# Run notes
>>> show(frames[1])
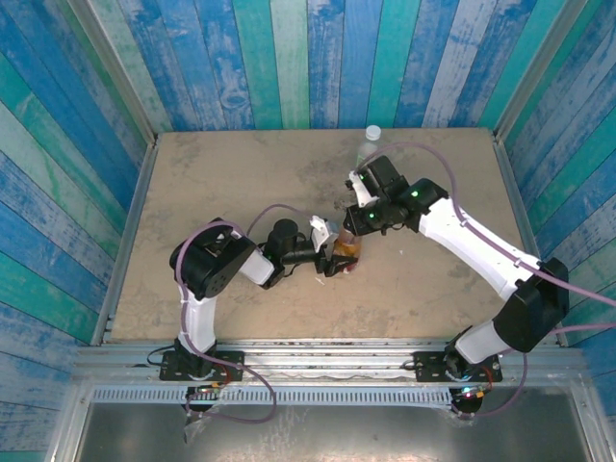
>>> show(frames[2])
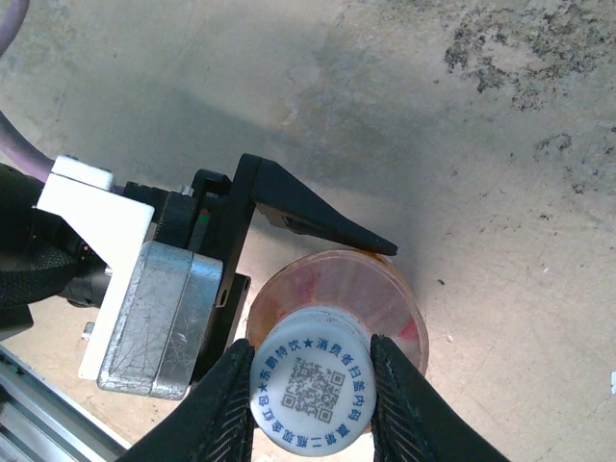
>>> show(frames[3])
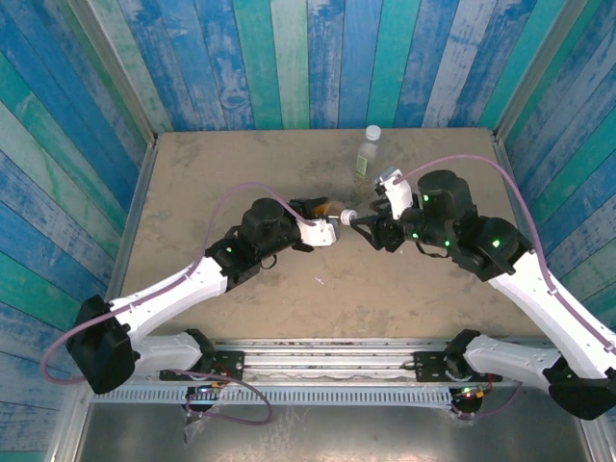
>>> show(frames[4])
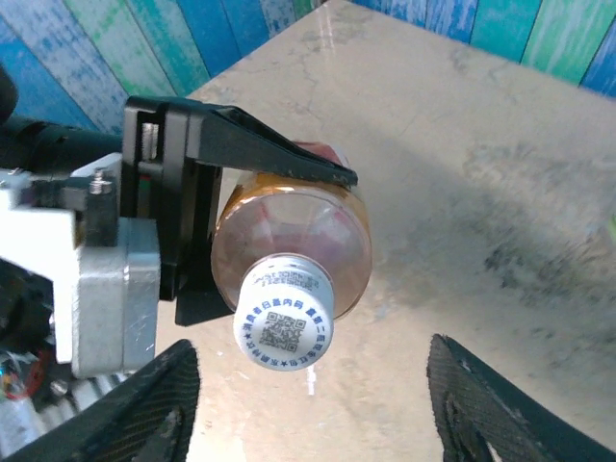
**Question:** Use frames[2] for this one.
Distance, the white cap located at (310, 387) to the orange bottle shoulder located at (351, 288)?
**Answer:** approximately 2.5 inches

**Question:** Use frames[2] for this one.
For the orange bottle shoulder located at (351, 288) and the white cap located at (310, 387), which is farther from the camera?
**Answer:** the orange bottle shoulder

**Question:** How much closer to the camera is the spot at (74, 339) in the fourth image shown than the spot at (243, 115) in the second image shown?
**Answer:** 7.5 inches

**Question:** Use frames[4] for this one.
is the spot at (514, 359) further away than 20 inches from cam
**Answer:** no

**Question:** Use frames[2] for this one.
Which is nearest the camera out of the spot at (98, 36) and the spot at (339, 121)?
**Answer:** the spot at (339, 121)

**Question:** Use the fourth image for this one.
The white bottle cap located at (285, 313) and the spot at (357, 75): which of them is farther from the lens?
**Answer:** the spot at (357, 75)

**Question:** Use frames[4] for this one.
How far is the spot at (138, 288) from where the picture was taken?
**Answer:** approximately 4.2 inches

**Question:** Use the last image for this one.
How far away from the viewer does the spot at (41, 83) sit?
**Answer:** approximately 23.2 inches

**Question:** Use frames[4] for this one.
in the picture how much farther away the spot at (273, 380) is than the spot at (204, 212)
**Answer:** approximately 8.1 inches

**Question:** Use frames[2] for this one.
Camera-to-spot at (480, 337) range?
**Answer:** approximately 9.8 inches

